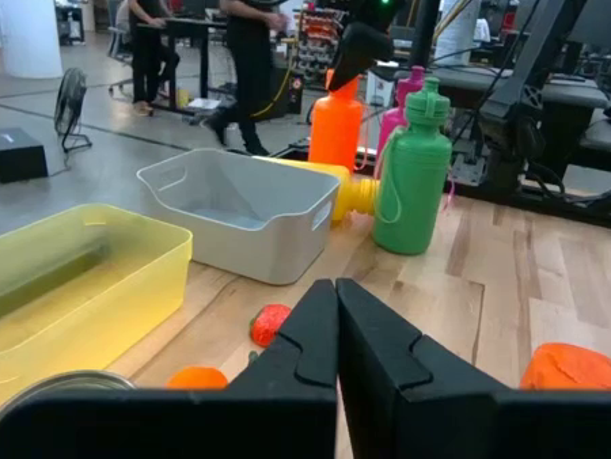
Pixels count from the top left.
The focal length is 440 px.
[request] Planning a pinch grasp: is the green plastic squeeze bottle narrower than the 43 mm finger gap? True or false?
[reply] False
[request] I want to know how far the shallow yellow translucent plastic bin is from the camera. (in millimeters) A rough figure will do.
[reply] Approx. 362 mm
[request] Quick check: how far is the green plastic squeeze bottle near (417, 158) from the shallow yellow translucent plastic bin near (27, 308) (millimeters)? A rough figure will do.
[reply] Approx. 393 mm
